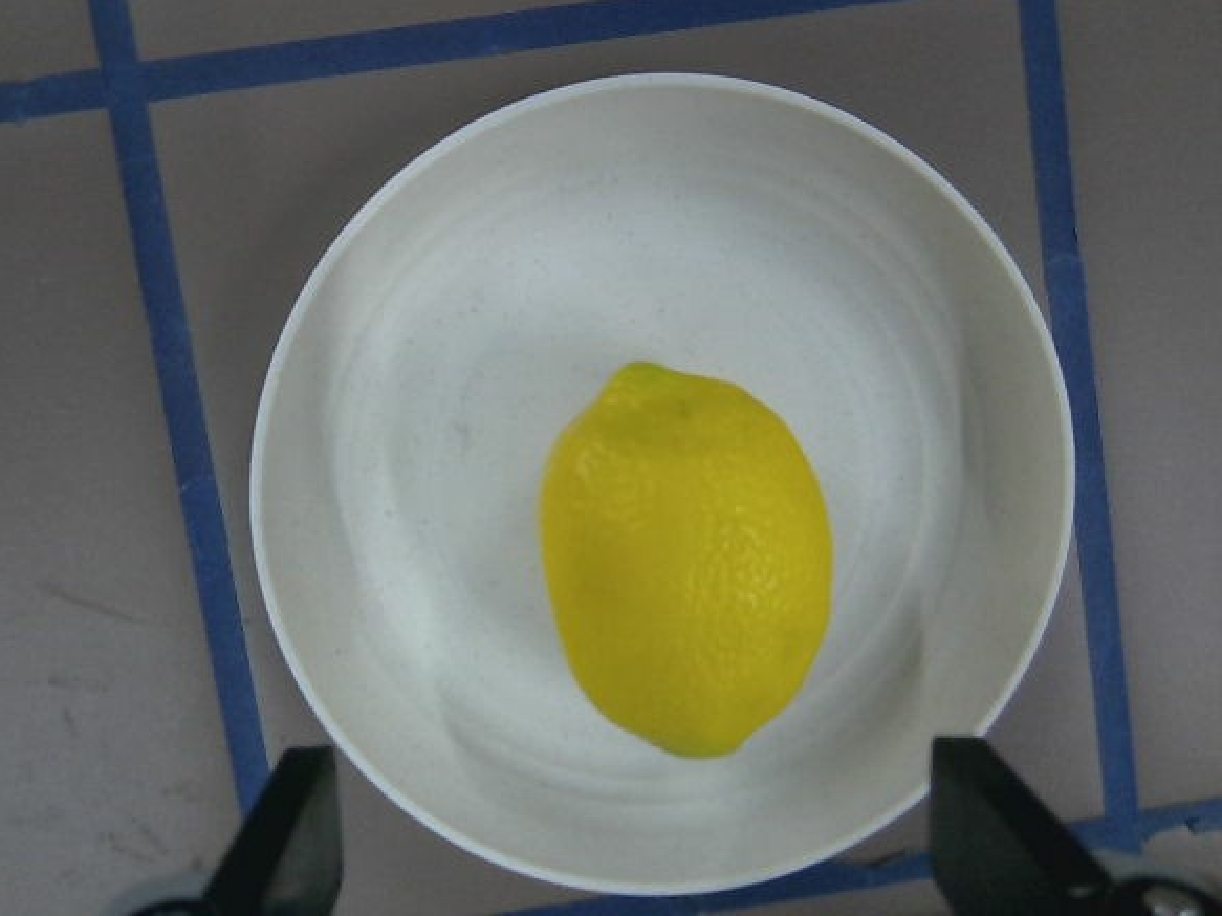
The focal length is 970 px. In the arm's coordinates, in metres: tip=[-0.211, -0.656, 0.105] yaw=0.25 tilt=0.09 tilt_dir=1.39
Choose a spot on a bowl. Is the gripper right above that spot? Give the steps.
Bowl: pixel (730, 229)
Going straight down, the gripper lands at: (604, 678)
Offset right in the picture: about 0.038 m
Offset up in the picture: about 0.101 m
Picture right, in the arm's axes = (cos(yaw), sin(yaw)) = (cos(0.25), sin(0.25)) = (0.969, 0.247)
Picture up, in the arm's axes = (-sin(yaw), cos(yaw)) = (-0.247, 0.969)
Move = offset right * picture right + offset up * picture up = 0.038 * (0.969, 0.247) + 0.101 * (-0.247, 0.969) = (0.012, 0.107) m
Target = tip + move = (-0.211, -0.656) + (0.012, 0.107) = (-0.199, -0.549) m
Distance to move = sqrt(0.012^2 + 0.107^2) = 0.108 m
Lined up (within 0.02 m)? 0.108 >= 0.02, so no
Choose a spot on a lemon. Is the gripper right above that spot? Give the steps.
Lemon: pixel (684, 508)
Going straight down, the gripper lands at: (604, 678)
Offset right in the picture: about 0.017 m
Offset up in the picture: about 0.037 m
Picture right, in the arm's axes = (cos(yaw), sin(yaw)) = (cos(0.25), sin(0.25)) = (0.969, 0.247)
Picture up, in the arm's axes = (-sin(yaw), cos(yaw)) = (-0.247, 0.969)
Move = offset right * picture right + offset up * picture up = 0.017 * (0.969, 0.247) + 0.037 * (-0.247, 0.969) = (0.007, 0.040) m
Target = tip + move = (-0.211, -0.656) + (0.007, 0.040) = (-0.204, -0.616) m
Distance to move = sqrt(0.007^2 + 0.040^2) = 0.041 m
Lined up (within 0.02 m)? 0.041 >= 0.02, so no
